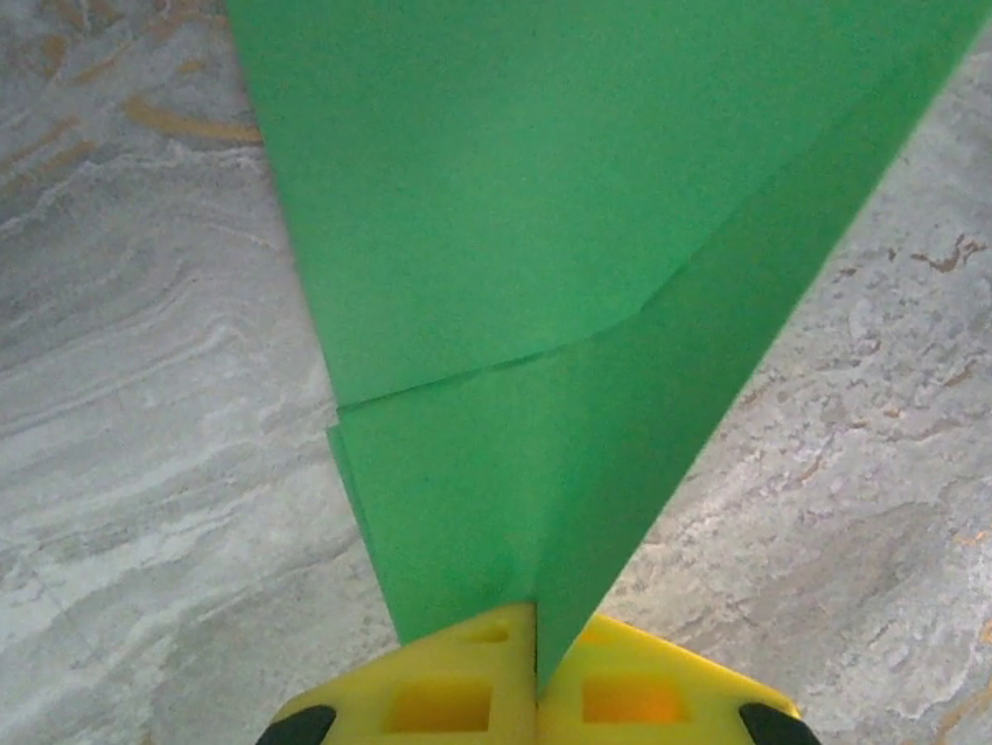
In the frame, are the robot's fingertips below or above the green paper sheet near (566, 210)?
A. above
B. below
B
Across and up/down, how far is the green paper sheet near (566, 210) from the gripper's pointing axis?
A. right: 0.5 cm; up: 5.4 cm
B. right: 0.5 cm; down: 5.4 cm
A
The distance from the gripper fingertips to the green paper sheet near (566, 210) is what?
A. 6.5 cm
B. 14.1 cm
A
